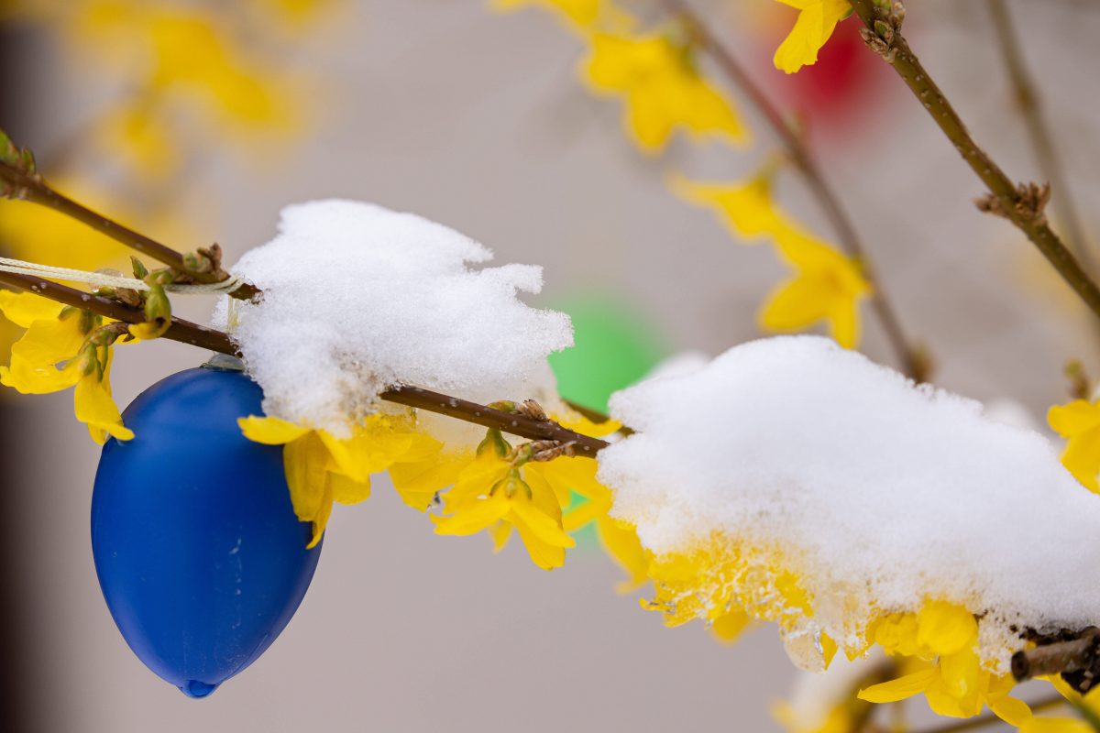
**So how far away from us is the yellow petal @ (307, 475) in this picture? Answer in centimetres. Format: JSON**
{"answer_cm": 24.5}

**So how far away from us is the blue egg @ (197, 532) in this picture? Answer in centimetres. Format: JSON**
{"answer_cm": 23.9}

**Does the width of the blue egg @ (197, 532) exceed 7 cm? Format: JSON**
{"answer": false}

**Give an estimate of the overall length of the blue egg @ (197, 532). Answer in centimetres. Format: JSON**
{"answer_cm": 5.9}

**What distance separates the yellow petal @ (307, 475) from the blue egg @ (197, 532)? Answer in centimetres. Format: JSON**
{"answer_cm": 2.2}

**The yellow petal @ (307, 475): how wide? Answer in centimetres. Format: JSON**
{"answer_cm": 0.8}

